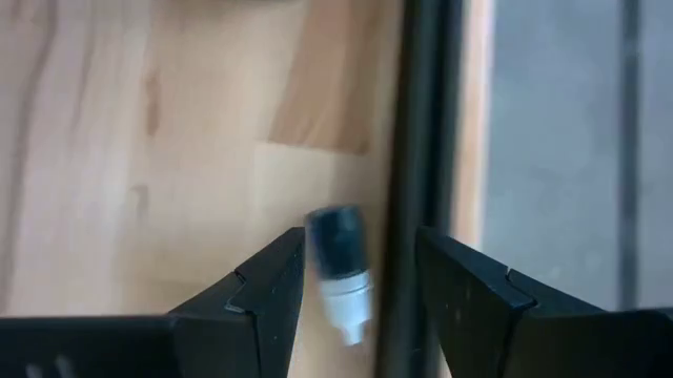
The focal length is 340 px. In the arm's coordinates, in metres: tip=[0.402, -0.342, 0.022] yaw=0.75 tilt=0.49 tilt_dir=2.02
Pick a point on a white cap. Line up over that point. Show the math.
White cap: pixel (347, 301)
Going straight down, the gripper lands at: (359, 245)
Gap right in the image ≈ -0.004 m
Gap up in the image ≈ -0.019 m
Image right, in the arm's axes = (cos(yaw), sin(yaw)) = (cos(0.75), sin(0.75)) = (0.732, 0.682)
Image up, in the arm's axes = (-sin(yaw), cos(yaw)) = (-0.682, 0.732)
Move = gap right · image right + gap up · image up = -0.004 · (0.732, 0.682) + (-0.019) · (-0.682, 0.732) = (0.010, -0.017) m
Target = tip + move = (0.402, -0.342) + (0.010, -0.017) = (0.412, -0.359) m
Distance to move = √(0.010² + (-0.017)²) = 0.01972 m
Lined up to begin with (within 0.02 m)? 0.01972 < 0.02, so yes
